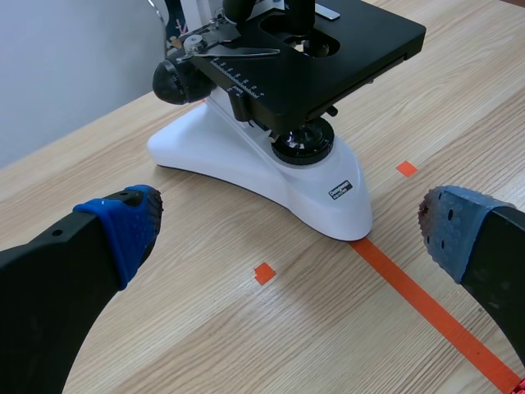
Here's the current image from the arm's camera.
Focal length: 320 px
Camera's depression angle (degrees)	54 deg
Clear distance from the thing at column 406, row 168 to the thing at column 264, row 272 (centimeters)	19.4 centimetres
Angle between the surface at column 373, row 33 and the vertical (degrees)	88 deg
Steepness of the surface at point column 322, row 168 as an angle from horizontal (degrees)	36 deg
